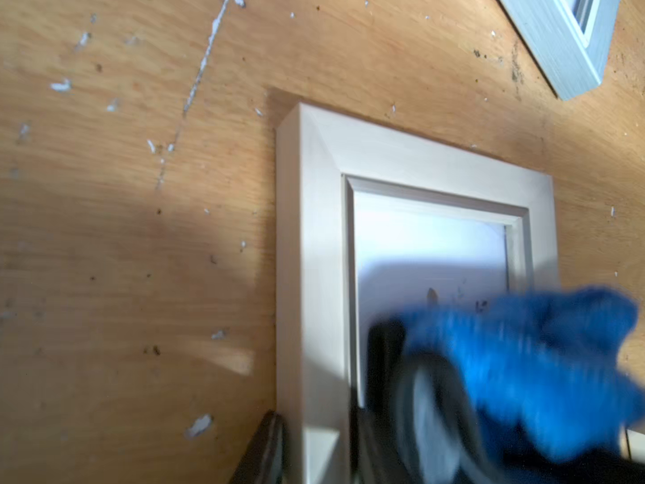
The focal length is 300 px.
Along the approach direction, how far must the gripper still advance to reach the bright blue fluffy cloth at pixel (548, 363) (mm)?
Approximately 5 mm

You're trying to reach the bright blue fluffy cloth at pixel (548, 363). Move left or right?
Right

